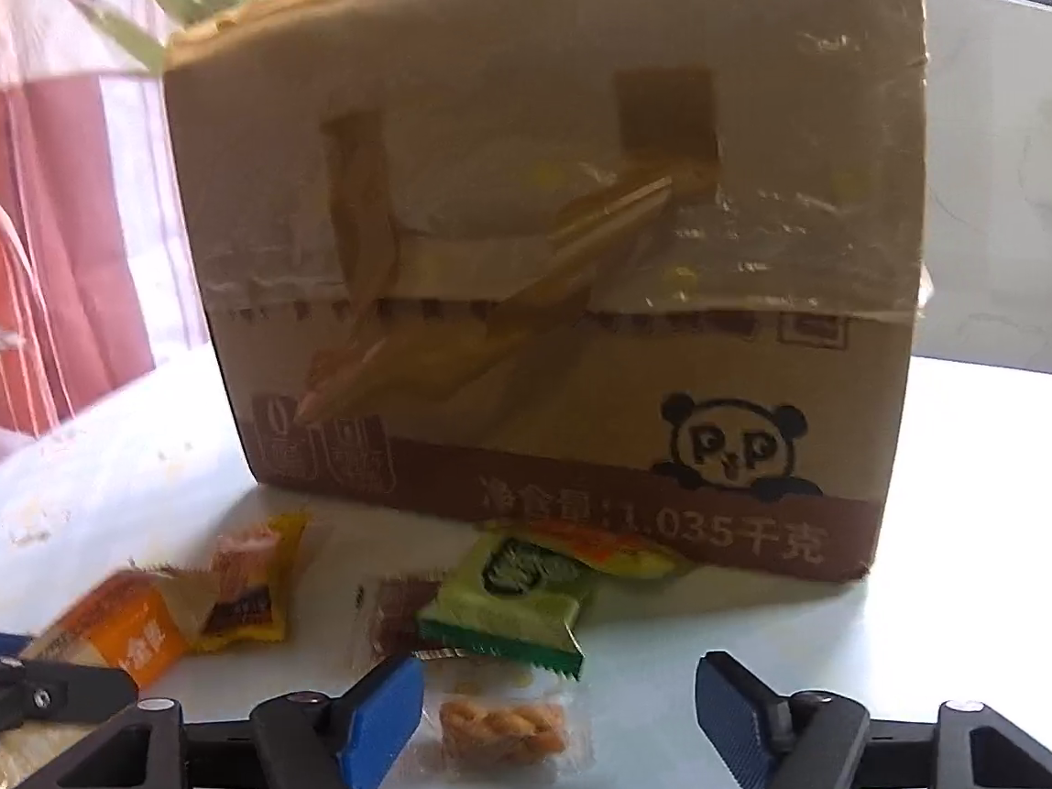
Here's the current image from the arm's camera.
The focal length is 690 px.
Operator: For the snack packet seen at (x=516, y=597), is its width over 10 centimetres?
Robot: no
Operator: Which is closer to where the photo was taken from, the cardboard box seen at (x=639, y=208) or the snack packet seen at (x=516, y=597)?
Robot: cardboard box
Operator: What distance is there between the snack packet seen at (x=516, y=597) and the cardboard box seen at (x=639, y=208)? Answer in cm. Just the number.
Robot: 11.6
